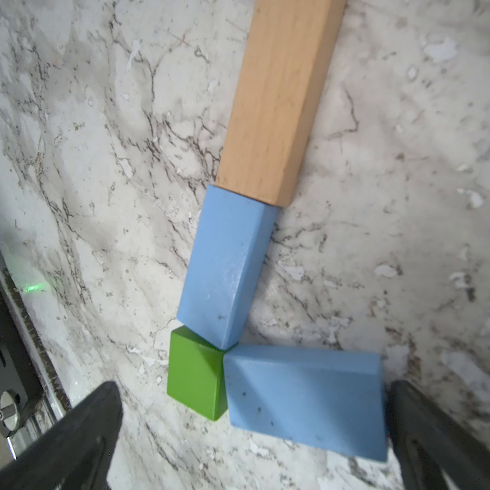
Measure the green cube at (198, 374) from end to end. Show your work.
Real size: about 3.3 cm
Opposite edges: (196, 412), (200, 337)
Apparent size = sqrt((200 - 196)^2 + (412 - 337)^2) = 75 px
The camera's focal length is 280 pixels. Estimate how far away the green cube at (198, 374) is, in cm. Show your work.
Depth = focal length * real size / apparent size = 280 * 3.3 / 75 = 12.3 cm
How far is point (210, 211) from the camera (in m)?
0.116
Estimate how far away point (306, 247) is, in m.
0.112
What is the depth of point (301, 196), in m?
0.111
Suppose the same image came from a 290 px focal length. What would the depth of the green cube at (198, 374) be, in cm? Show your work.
Depth = focal length * real size / apparent size = 290 * 3.3 / 75 = 12.8 cm
